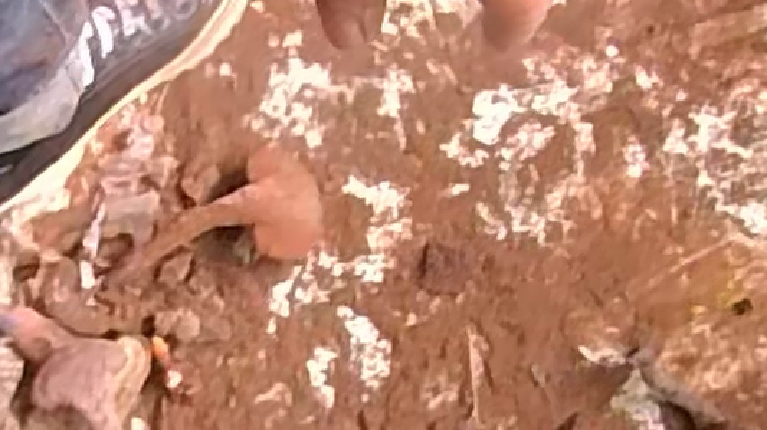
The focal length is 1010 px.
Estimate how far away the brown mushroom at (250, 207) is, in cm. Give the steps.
Endpoints: (127, 285), (287, 151)
Actual size: about 11.6 cm
Size in the image = sqrt((287 - 127)^2 + (285 - 151)^2) = 209 px
Distance = focal length * actual size / size in the image = 1010 * 11.6 / 209 = 56.1 cm
